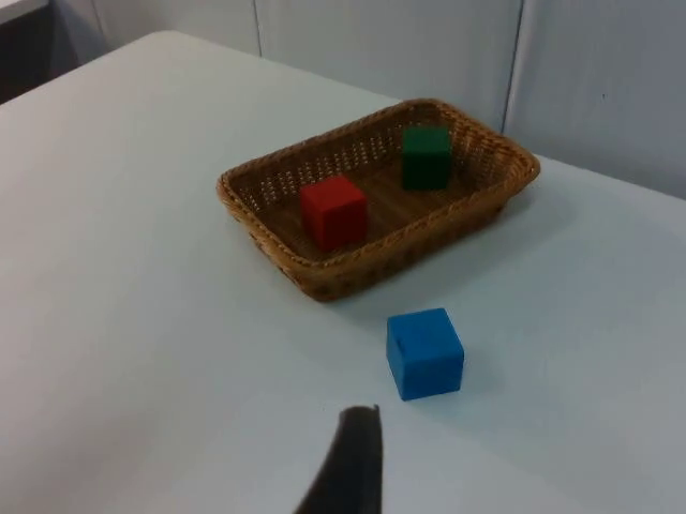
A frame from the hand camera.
Does point x=563, y=25 lie farther from the camera than the blue cube at x=426, y=352?
A) Yes
B) No
A)
Seen from the camera, which is farther off, point x=194, y=248 or point x=269, y=46?
A) point x=269, y=46
B) point x=194, y=248
A)
Distance of the blue cube at x=426, y=352 relative to point x=563, y=25?
A) 16.7 inches
B) 33.6 inches
C) 67.7 inches
A)
Give me the range from the camera to point x=346, y=339.
A) 22.6 inches
B) 10.3 inches
A)
Point x=252, y=53 and point x=27, y=463: which one is nearer to the camera?
A) point x=252, y=53
B) point x=27, y=463
B)
Range to point x=80, y=310?
A) 7.7 inches
B) 24.1 inches
C) 42.8 inches
D) 13.6 inches
B)
